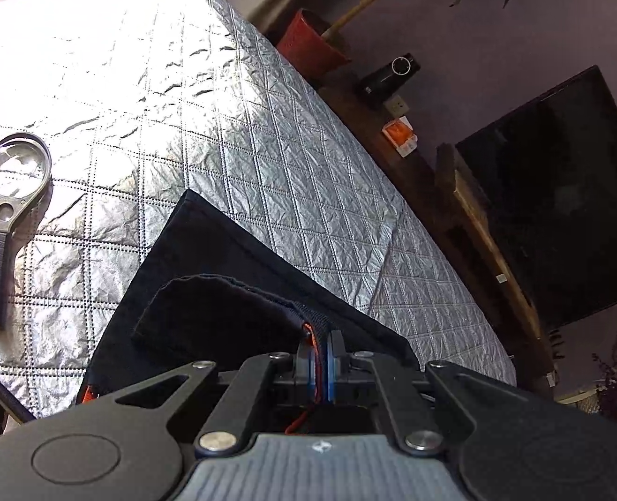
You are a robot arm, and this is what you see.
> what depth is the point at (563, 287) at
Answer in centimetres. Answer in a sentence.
Measured from the camera, the point at (563, 287) is 123.7 centimeters away.
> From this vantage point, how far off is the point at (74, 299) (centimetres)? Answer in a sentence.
From the lens, the point at (74, 299) is about 21.7 centimeters away.
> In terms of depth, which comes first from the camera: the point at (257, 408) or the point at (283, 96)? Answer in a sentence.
Of the point at (257, 408) and the point at (283, 96), nearest the camera position is the point at (257, 408).
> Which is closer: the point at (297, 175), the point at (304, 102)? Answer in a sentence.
Measured from the camera, the closer of the point at (297, 175) and the point at (304, 102) is the point at (297, 175).
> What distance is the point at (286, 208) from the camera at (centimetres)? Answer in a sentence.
The distance between the lens and the point at (286, 208) is 43.3 centimeters.
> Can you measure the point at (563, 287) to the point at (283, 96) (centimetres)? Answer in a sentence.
As the crow flies, the point at (563, 287) to the point at (283, 96) is 142.0 centimeters.
